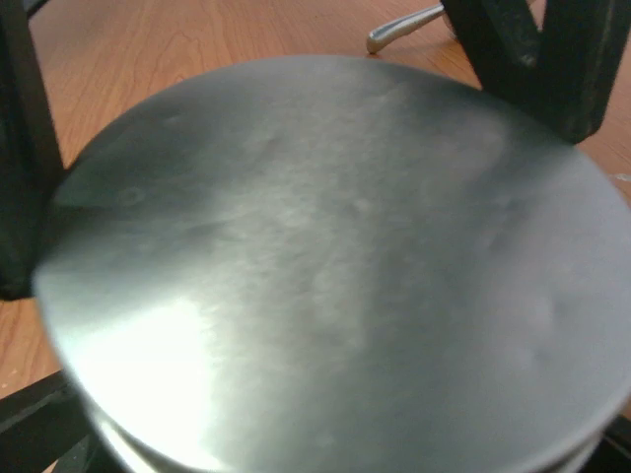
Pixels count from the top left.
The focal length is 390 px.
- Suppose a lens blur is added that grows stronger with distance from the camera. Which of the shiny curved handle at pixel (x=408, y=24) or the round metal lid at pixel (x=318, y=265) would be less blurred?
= the round metal lid
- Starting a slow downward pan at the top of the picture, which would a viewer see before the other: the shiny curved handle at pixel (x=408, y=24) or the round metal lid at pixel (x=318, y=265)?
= the shiny curved handle
